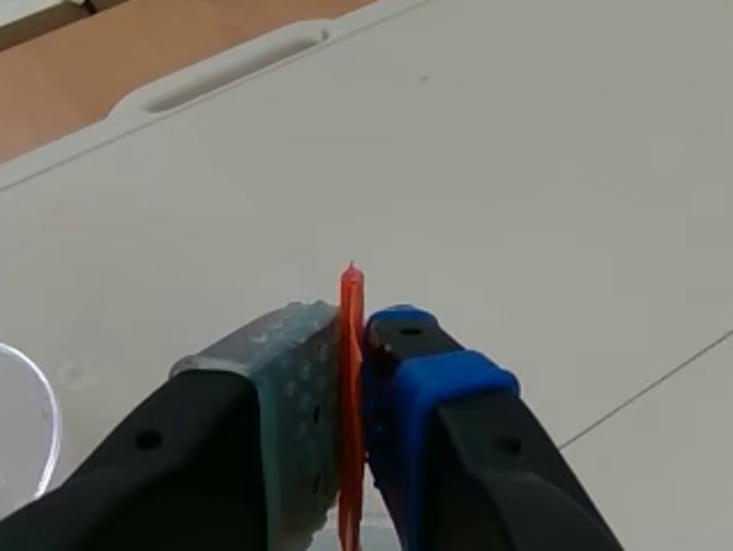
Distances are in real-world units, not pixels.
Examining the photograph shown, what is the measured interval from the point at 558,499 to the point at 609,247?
0.308 meters

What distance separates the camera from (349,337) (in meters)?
0.124

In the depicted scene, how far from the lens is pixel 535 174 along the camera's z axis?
403 millimetres

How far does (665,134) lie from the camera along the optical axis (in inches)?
16.14

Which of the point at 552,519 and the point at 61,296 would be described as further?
the point at 61,296

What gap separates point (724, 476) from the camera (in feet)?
0.988

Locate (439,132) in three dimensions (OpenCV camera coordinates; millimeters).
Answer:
(34, -67, 425)

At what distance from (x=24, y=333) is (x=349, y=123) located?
17.2 cm

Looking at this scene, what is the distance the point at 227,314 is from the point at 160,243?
5.1cm

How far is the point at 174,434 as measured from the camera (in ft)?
0.298

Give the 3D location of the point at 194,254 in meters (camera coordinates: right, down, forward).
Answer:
(-0.072, -0.008, 0.390)

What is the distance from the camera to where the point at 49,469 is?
0.326m

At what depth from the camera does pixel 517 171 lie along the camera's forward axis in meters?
0.405

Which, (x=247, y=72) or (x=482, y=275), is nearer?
(x=482, y=275)

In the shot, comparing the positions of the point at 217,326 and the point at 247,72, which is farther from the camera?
the point at 247,72

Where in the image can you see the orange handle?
(353,466)

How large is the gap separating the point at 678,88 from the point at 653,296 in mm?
129

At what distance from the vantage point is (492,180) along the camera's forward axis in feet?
1.320
